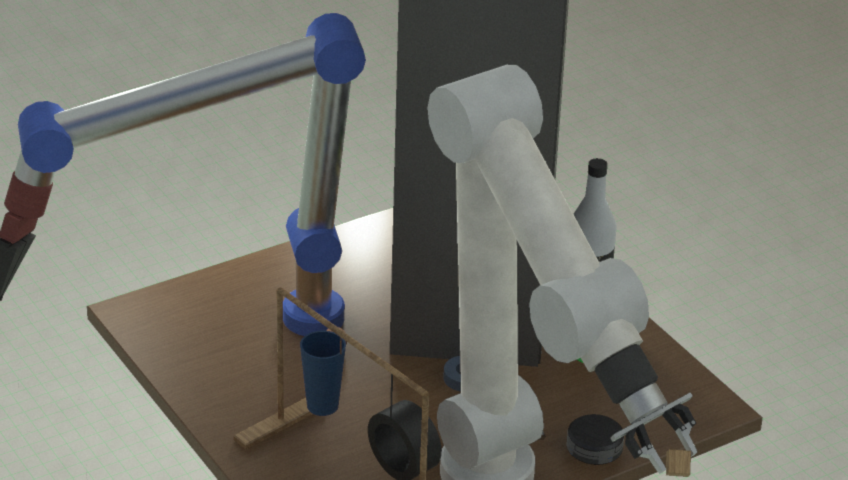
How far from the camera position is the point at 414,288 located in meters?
3.568

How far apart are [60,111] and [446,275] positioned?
639mm

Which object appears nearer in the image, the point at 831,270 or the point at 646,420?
the point at 646,420

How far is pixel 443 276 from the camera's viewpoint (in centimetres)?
354.9

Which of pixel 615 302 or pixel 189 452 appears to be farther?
pixel 189 452

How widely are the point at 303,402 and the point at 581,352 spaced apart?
0.686m

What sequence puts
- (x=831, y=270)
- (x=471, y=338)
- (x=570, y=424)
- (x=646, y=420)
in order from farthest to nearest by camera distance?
(x=831, y=270) > (x=570, y=424) > (x=471, y=338) > (x=646, y=420)

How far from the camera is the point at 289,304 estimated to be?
12.102ft

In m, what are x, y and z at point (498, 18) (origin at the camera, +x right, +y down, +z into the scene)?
(0.106, -0.317, 3.280)

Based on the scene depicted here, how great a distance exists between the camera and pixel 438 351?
3.634 meters

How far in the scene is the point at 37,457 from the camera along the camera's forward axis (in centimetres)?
467.8

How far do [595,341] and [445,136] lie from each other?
1.169ft

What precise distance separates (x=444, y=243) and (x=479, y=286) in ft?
1.073

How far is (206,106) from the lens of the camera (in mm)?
3428

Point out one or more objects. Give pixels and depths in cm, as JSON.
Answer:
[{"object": "cup", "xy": [322, 371], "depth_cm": 329.6}]

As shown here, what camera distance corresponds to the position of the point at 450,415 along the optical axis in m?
3.330

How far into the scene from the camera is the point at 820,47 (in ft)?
20.148

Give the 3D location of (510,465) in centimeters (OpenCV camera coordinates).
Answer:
(12.7, 33.2, 337.4)
